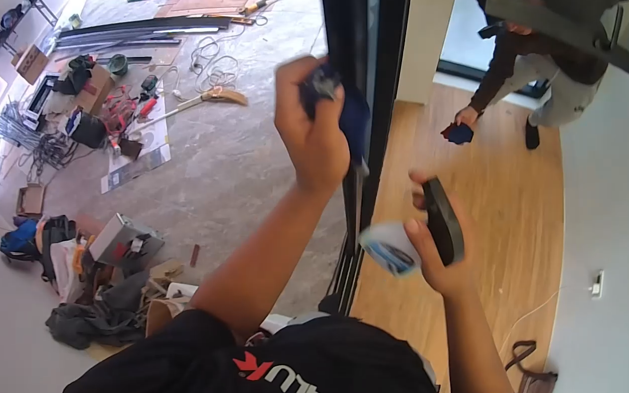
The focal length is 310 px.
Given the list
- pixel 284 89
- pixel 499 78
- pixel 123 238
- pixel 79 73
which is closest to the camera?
pixel 284 89

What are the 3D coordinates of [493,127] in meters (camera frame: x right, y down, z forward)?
(1.054, -0.390, 1.575)

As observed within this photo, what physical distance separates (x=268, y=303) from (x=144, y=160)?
199.9 centimetres

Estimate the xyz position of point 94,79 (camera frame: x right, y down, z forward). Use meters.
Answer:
(-1.880, -0.941, 2.001)

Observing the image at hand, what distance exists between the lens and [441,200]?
294 mm

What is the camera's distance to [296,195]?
0.32 m

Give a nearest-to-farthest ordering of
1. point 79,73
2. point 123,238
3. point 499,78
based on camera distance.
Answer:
point 499,78 < point 123,238 < point 79,73

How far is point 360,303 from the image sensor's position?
1.39 m

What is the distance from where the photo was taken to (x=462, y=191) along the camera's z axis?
149.9 centimetres

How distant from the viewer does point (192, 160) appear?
75.84 inches

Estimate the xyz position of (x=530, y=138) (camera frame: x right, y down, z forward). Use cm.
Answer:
(128.3, -31.9, 149.3)

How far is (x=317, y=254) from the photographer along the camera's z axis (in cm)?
160.9

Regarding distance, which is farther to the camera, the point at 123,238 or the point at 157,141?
the point at 157,141

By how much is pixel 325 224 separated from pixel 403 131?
0.67 meters

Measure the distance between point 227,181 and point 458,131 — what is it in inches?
51.88

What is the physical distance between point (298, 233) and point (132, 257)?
162.0cm

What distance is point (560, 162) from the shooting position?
1.47 m

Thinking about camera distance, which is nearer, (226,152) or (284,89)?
(284,89)

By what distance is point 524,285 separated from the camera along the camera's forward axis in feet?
4.22

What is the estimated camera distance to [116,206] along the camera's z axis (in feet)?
6.04

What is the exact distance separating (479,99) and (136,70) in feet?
8.74

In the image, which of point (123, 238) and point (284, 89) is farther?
point (123, 238)

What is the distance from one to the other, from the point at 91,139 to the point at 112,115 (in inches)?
10.53
